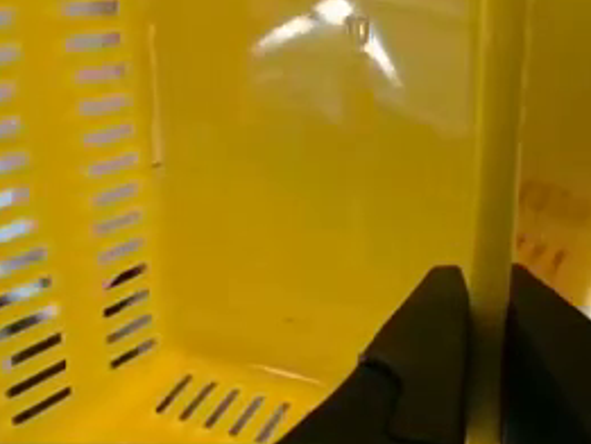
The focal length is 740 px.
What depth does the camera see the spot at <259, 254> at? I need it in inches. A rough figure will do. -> The depth is 9 inches.
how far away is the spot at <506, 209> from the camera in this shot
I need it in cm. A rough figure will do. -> I'd say 8 centimeters.
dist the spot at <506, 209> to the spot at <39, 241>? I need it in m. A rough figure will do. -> It comes to 0.15 meters.
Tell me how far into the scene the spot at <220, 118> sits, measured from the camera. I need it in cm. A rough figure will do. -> About 22 centimeters.
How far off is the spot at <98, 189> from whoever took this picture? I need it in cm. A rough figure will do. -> Roughly 22 centimeters.
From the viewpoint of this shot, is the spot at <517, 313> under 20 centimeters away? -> yep
